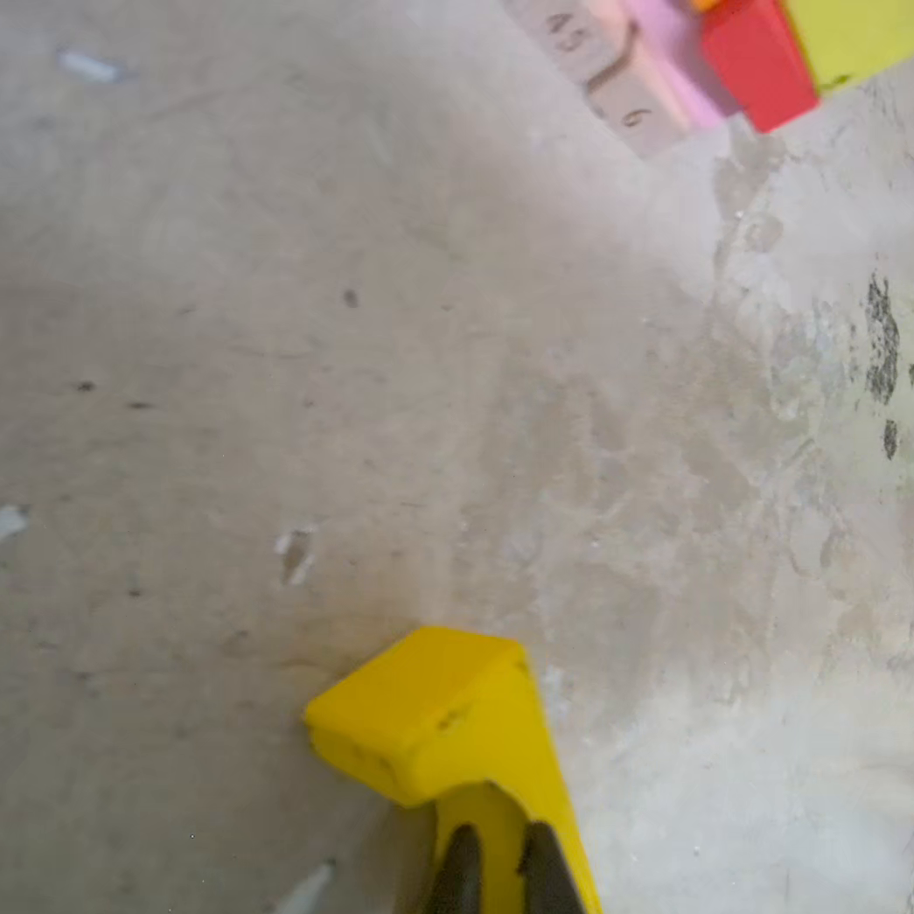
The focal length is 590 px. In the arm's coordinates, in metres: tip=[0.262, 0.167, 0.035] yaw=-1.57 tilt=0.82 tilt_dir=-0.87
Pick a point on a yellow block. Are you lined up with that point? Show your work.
Yellow block: at (430, 723)
Spot straight below the gripper: (495, 859)
Offset right in the picture ≈ -0.012 m
Offset up in the picture ≈ 0.023 m
Picture right, in the arm's axes = (cos(yaw), sin(yaw)) = (cos(-1.57), sin(-1.57)) = (0.001, -1.000)
Picture up, in the arm's axes = (-sin(yaw), cos(yaw)) = (1.000, 0.001)
Move = offset right × picture right + offset up × picture up = -0.012 × (0.001, -1.000) + 0.023 × (1.000, 0.001) = (0.023, 0.012) m
Target = tip + move = (0.262, 0.167) + (0.023, 0.012) = (0.285, 0.179) m
Length of the move = √(0.023² + 0.012²) = 0.026 m
Lined up (within 0.02 m)? 0.026 ≥ 0.02, so no
